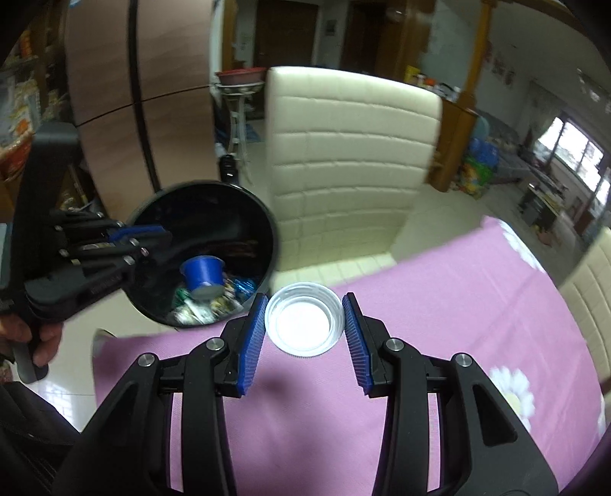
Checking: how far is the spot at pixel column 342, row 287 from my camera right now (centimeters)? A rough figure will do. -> 27 centimeters.
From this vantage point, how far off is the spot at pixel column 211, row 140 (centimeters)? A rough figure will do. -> 118 centimeters.
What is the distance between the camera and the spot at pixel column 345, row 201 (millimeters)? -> 531 millimeters.
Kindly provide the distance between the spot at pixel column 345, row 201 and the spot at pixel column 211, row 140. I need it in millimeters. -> 1026 millimeters.
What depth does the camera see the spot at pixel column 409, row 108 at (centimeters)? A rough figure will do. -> 41 centimeters.
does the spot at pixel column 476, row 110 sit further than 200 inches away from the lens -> No.
